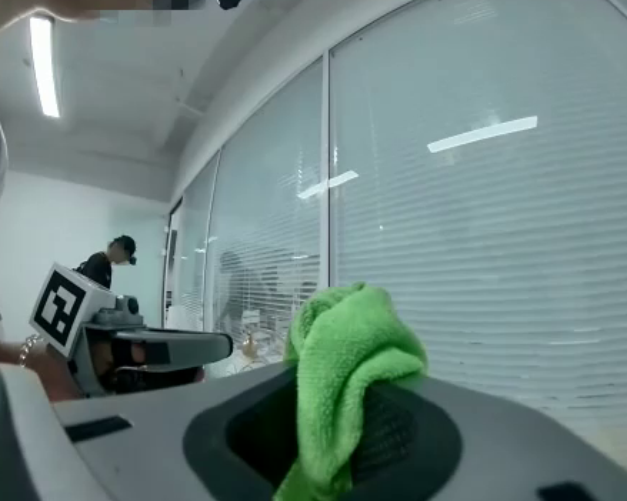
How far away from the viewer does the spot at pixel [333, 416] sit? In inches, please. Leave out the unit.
2.7
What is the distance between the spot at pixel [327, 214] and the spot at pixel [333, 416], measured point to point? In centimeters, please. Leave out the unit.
62.4
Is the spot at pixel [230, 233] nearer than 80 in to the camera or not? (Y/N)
Y
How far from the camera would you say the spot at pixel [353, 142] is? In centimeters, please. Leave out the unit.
63.7
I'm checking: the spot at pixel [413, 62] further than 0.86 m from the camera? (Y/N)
N
